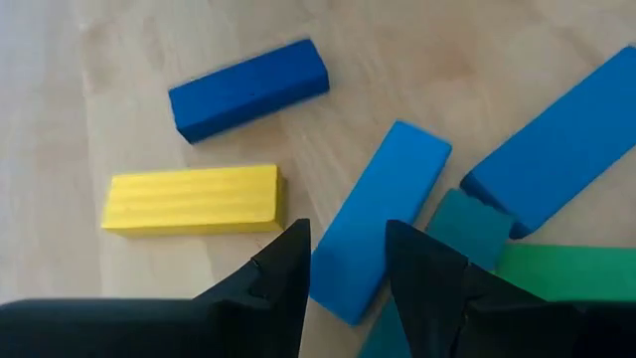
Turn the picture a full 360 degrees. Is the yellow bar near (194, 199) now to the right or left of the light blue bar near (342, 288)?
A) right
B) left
B) left
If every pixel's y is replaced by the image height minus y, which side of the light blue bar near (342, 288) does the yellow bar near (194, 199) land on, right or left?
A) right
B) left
B) left
